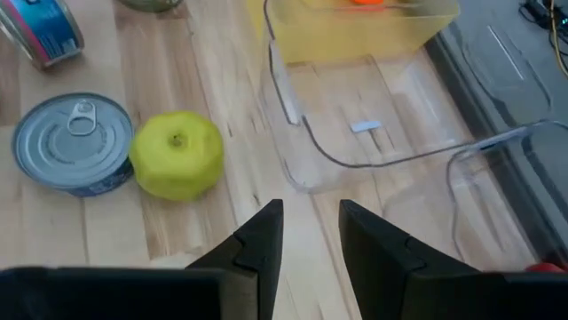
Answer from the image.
Question: distance camera the surface at (445, 54)
Measure in cm.
Answer: 40.0 cm

Question: distance camera the surface at (266, 157)
Measure in cm.
Answer: 30.2 cm

Question: distance camera the surface at (102, 37)
Measure in cm.
Answer: 30.9 cm

Question: distance camera the surface at (469, 199)
Measure in cm.
Answer: 34.0 cm

Question: distance camera the surface at (65, 218)
Measure in cm.
Answer: 24.0 cm

Question: distance camera the surface at (264, 156)
Measure in cm.
Answer: 30.2 cm

